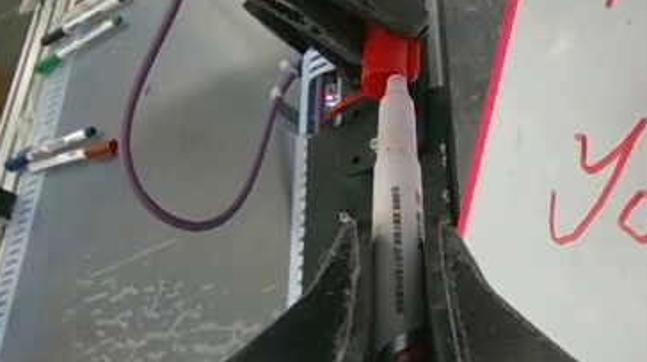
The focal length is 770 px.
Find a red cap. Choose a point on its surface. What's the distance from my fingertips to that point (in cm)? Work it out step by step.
Where the fingertips would meet: pixel (405, 242), depth ≈ 15.0 cm
Red cap: pixel (393, 54), depth ≈ 18.9 cm
Ahead = object depth - fingertip depth = 18.9 - 15.0 = 3.9 cm
Right of the fingertips ≈ -0.3 cm
Down from the fingertips ≈ -4.2 cm
Distance = √(ahead² + right² + down²) = √(3.9² + (-0.3)² + (-4.2)²) = 5.7 cm
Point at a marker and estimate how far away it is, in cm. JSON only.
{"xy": [64, 54], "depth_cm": 86.9}
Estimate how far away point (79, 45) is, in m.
0.859
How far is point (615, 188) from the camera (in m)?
0.319
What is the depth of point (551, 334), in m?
0.366
